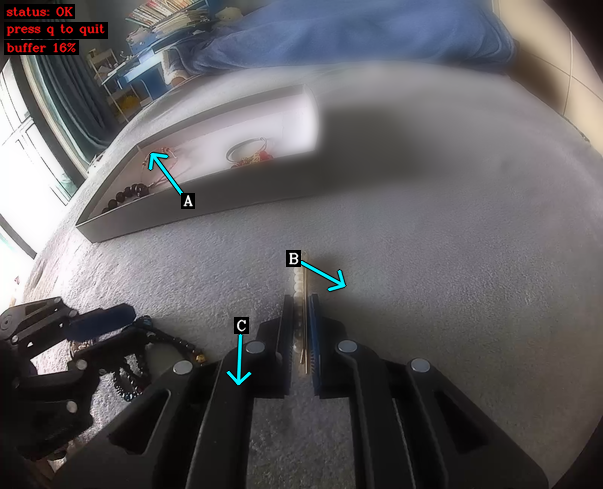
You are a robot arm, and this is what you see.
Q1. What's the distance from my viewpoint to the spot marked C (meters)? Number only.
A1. 0.060

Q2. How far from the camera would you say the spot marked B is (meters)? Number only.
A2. 0.122

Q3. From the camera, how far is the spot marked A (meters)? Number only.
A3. 0.306

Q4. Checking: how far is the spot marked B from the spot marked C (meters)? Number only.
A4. 0.078

